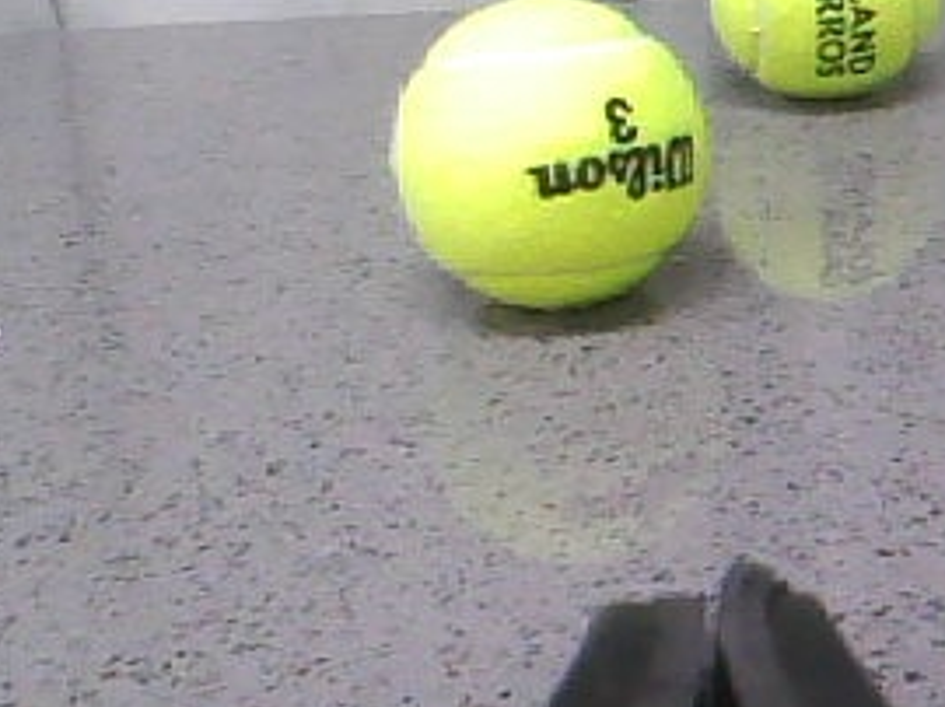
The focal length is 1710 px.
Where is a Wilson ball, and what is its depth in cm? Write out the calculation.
Pixel: (554, 145)
Opposite edges: (393, 152), (708, 152)
Apparent size = 708 - 393 = 315 px
True size ~ 6.7 cm
Depth = focal length * true size / apparent size = 1710 * 6.7 / 315 = 36.4 cm
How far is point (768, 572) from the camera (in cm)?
27.8
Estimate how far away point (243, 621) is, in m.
0.28
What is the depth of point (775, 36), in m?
0.49
